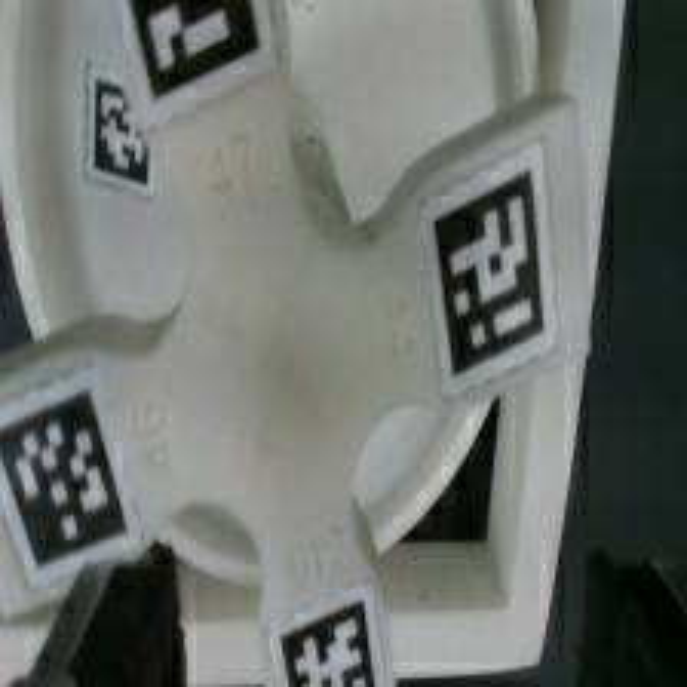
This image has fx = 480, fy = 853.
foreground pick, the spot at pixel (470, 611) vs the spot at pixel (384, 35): spot at pixel (384, 35)
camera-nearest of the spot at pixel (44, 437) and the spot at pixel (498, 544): spot at pixel (44, 437)
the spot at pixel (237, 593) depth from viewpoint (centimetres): 22
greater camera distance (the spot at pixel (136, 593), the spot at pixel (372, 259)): spot at pixel (372, 259)
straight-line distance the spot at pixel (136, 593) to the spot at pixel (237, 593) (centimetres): 15
